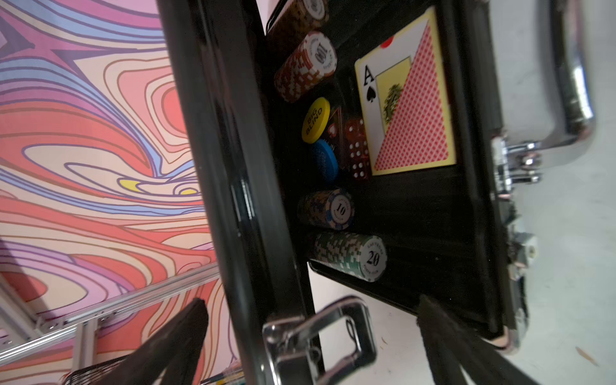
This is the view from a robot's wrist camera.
What's the depth to the surface at (x=228, y=113)?
Measured from the camera, the surface at (x=228, y=113) is 7.9 centimetres away.
I'm wondering how far the surface at (x=130, y=86) is from the surface at (x=475, y=210).
distance from the surface at (x=475, y=210) to the surface at (x=130, y=86) is roughly 48.7 centimetres
How far does the surface at (x=218, y=73) lie from the point of view of this shot?
The distance from the camera to the surface at (x=218, y=73) is 7.8 centimetres.
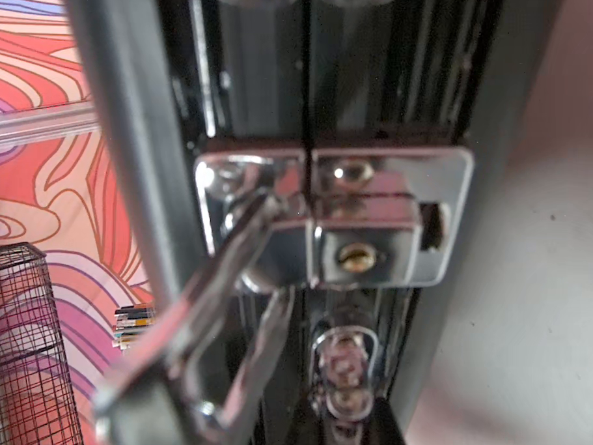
What's the depth to the surface at (x=347, y=390)?
Measured from the camera, the surface at (x=347, y=390) is 8.8 centimetres away.
I'm wondering how far the surface at (x=59, y=40) is from the surface at (x=347, y=390).
distance from the surface at (x=347, y=390) to the surface at (x=59, y=40) is roughly 63.7 centimetres
How far does the surface at (x=124, y=303) lie from the point of view of this shot?
The distance from the camera to the surface at (x=124, y=303) is 70.5 centimetres.
